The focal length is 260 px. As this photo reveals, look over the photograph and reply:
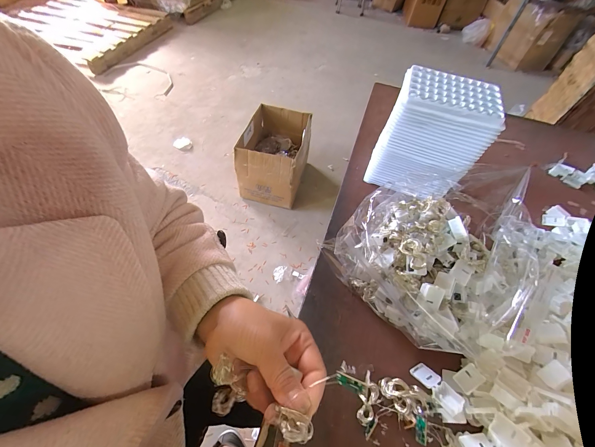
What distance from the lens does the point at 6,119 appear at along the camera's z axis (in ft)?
0.51

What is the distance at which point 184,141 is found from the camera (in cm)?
151.1

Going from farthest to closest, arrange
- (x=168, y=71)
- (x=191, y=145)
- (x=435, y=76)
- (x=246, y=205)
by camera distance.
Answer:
(x=168, y=71), (x=191, y=145), (x=246, y=205), (x=435, y=76)

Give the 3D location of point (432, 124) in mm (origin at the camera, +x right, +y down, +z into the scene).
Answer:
(181, -133, 348)

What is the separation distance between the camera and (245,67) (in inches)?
78.25

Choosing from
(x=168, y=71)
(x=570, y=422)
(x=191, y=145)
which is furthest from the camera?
(x=168, y=71)

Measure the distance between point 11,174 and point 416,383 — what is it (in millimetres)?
394

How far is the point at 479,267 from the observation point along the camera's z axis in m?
0.30

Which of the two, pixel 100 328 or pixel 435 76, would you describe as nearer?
pixel 100 328

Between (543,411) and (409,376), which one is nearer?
(543,411)

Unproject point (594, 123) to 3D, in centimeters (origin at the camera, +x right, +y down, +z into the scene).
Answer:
(111.9, -37.7, 97.9)

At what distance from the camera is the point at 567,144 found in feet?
1.88

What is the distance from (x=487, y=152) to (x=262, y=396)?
0.65 meters

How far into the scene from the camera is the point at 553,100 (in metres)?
1.10

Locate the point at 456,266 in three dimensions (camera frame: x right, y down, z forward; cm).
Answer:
(18.4, 5.0, 30.1)

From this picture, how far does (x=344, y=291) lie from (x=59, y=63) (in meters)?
0.35

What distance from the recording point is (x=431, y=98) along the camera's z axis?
1.101ft

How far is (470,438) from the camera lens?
0.831 feet

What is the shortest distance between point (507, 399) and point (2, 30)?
484mm

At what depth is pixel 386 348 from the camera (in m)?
0.32

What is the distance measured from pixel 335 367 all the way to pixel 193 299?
178 millimetres

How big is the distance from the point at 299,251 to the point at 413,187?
81.8 centimetres

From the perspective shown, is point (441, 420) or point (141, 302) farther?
point (441, 420)
